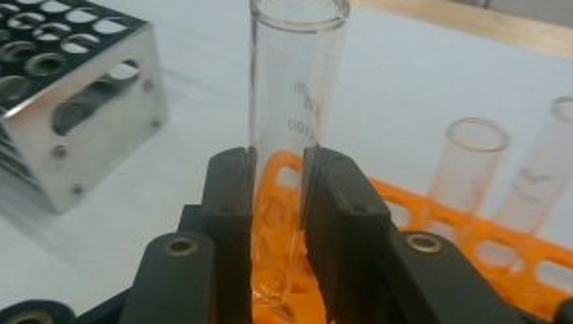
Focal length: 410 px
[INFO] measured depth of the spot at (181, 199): 0.24 m.
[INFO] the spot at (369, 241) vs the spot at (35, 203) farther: The spot at (35, 203).
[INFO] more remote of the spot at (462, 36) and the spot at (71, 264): The spot at (462, 36).
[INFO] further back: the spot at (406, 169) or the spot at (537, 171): The spot at (406, 169).
